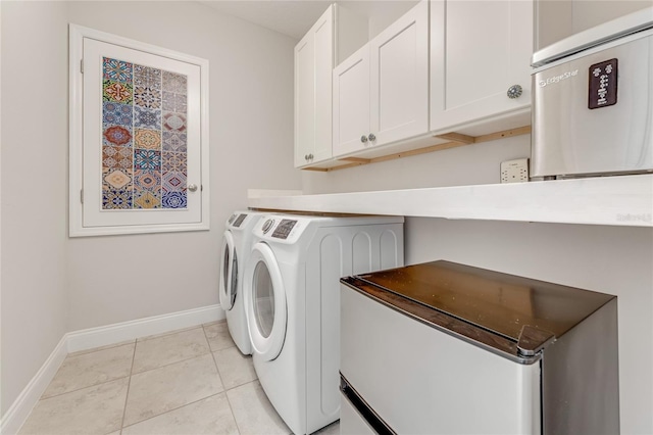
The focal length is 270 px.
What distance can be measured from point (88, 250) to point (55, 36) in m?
1.37

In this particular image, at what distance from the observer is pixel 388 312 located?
0.72 metres

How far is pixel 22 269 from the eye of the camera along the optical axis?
51.1 inches

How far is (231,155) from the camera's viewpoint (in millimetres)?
2514

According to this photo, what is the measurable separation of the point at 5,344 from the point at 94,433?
530mm

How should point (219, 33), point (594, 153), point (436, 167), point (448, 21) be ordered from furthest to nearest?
point (219, 33), point (436, 167), point (448, 21), point (594, 153)

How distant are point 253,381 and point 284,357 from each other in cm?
55

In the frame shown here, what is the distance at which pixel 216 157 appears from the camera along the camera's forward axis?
244cm

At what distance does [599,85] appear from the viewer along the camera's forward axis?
0.56 m

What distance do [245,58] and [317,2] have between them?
809 mm

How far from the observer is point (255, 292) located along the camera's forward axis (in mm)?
1553

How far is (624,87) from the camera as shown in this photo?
0.53 meters

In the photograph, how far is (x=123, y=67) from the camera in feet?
6.72

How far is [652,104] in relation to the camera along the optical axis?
1.64ft

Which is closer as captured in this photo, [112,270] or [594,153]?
[594,153]

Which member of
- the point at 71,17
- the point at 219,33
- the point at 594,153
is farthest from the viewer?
the point at 219,33

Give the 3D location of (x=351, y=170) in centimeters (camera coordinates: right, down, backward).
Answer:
(21, -39, -225)

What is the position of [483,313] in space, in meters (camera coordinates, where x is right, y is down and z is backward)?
(0.36, 0.22, -0.63)

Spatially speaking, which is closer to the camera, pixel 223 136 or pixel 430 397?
pixel 430 397

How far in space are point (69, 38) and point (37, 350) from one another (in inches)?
77.8

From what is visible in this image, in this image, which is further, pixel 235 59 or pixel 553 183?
pixel 235 59

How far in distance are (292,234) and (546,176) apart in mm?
865

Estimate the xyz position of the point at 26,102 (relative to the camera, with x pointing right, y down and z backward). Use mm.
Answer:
(-1468, -561, -1341)
